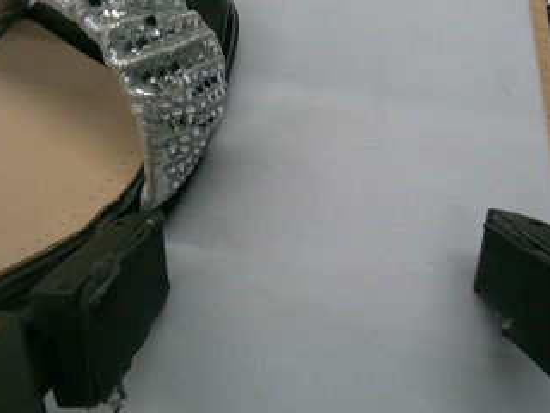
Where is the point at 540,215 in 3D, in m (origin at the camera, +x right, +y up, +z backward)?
(0.085, -0.003, -0.116)

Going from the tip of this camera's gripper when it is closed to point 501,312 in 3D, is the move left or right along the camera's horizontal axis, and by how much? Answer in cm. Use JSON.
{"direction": "right", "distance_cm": 3.8}

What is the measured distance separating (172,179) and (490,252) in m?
0.080

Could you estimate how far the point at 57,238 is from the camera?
9.2cm

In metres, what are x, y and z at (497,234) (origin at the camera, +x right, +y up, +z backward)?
(0.049, -0.006, -0.080)

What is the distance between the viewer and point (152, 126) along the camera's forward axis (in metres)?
0.088

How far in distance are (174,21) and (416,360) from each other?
0.346ft

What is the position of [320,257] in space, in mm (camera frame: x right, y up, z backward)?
(14, -15, -111)

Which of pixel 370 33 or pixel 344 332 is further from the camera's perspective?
pixel 370 33

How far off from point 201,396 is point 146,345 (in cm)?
2.0

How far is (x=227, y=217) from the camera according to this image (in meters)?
0.118

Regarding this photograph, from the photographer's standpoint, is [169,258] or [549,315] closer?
[549,315]

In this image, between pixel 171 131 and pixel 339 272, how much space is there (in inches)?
2.38

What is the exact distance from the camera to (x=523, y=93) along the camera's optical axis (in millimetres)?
140

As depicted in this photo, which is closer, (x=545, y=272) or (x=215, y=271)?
(x=545, y=272)

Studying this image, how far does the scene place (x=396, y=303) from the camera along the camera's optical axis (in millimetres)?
104

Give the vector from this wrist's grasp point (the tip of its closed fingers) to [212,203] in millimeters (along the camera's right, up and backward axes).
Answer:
(-33, 7, -8)

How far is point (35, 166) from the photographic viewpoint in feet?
0.340

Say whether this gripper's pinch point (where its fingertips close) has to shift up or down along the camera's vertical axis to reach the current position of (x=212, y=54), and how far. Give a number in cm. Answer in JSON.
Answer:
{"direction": "up", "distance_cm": 4.5}

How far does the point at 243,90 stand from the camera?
0.141 m

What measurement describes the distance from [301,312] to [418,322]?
0.032 meters

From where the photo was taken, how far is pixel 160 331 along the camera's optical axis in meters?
0.102

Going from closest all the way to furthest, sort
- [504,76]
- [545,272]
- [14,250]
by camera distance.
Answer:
[545,272] < [14,250] < [504,76]

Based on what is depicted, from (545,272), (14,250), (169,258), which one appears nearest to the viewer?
(545,272)

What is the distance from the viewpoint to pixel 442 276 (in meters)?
0.108

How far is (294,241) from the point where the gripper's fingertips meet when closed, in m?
0.008

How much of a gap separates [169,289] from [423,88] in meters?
0.116
